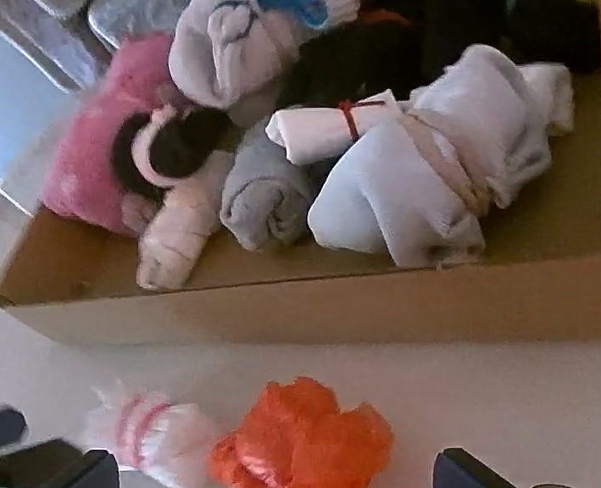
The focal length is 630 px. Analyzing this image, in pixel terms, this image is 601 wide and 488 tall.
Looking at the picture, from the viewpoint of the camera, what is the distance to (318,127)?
235mm

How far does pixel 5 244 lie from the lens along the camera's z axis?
52.5 cm

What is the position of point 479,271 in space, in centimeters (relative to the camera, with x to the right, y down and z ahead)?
(4.5, 0.6, 15.6)

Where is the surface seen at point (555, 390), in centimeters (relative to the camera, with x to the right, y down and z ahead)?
(7.5, 4.1, 17.0)

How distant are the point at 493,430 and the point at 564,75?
5.20 inches

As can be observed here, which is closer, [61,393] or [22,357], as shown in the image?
[61,393]

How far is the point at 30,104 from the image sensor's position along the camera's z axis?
223.1 centimetres

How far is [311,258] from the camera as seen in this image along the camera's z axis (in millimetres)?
254

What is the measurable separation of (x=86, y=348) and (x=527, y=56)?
10.53 inches

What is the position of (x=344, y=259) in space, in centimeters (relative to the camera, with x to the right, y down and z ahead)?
(1.7, 0.6, 24.2)

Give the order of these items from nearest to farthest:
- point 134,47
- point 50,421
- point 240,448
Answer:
point 240,448
point 50,421
point 134,47

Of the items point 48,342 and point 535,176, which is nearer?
point 535,176

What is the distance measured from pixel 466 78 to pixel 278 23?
0.11 metres

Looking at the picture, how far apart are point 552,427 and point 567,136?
111 millimetres

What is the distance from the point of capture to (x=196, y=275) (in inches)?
11.59

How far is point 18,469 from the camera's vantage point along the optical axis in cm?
18.5

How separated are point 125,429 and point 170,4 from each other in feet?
3.80

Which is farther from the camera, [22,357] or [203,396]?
[22,357]

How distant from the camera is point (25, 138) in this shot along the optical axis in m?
2.37

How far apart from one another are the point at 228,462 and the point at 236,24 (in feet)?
0.60

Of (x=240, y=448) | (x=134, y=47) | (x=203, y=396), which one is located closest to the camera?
(x=240, y=448)

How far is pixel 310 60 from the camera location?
27.4 cm

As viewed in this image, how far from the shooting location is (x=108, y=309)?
26.5 cm
